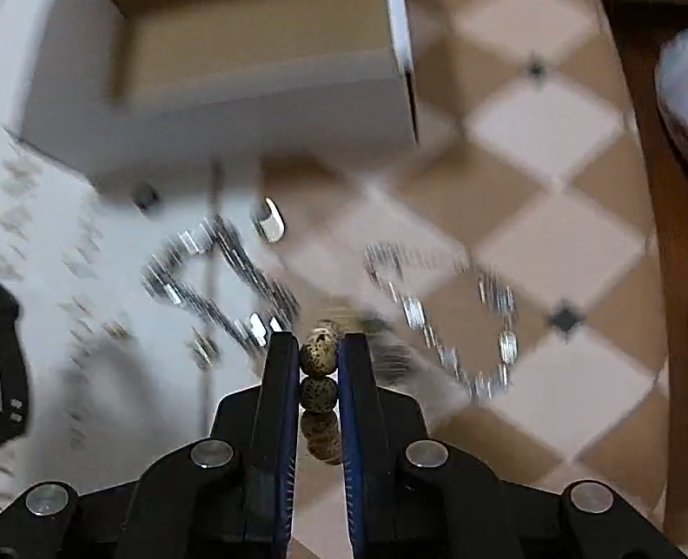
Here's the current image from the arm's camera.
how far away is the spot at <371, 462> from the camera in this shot 8 cm.
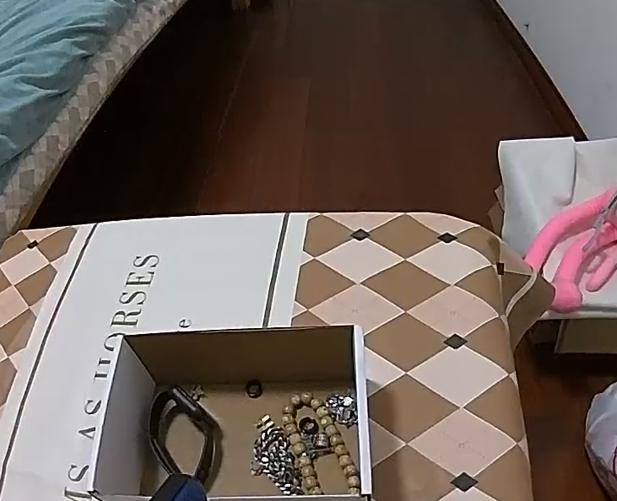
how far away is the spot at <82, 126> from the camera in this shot 85 cm.
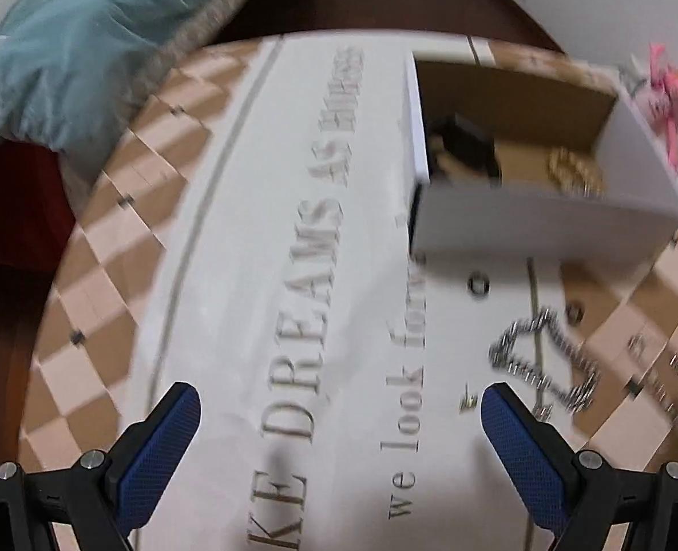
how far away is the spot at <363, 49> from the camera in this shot 33 cm.
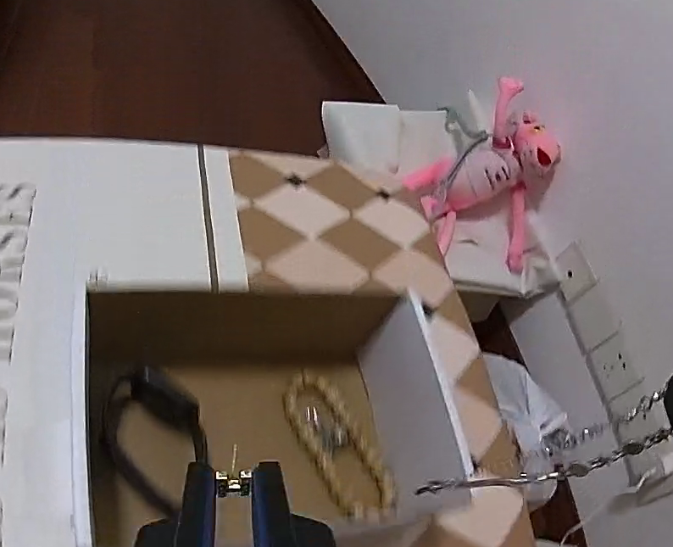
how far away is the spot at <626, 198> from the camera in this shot 75 cm.
